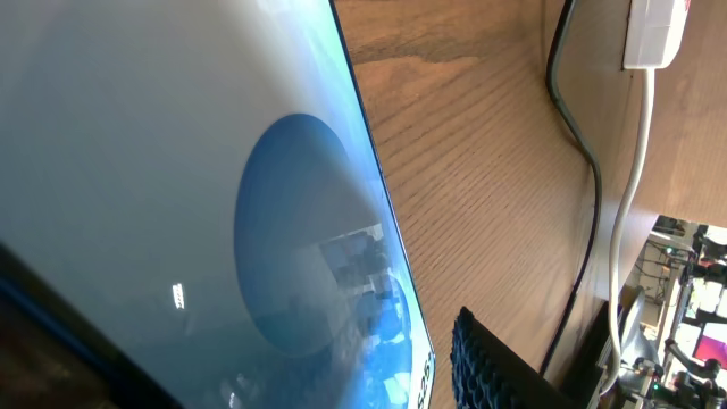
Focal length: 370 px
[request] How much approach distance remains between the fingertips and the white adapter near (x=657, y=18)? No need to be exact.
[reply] About 21 centimeters along the axis.
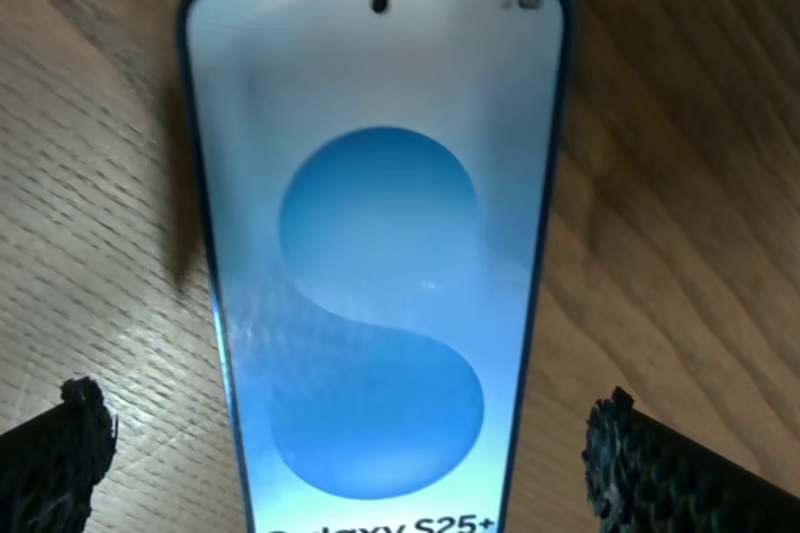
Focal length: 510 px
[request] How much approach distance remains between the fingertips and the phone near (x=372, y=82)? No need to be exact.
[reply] About 3 centimeters along the axis.
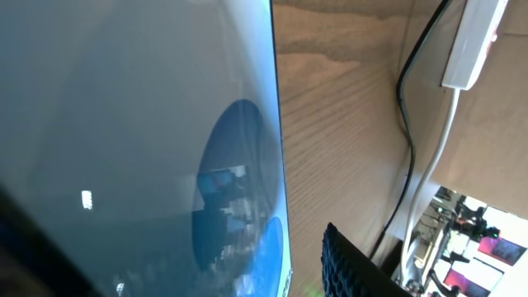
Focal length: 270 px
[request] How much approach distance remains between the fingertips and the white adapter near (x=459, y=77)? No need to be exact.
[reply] About 21 centimeters along the axis.
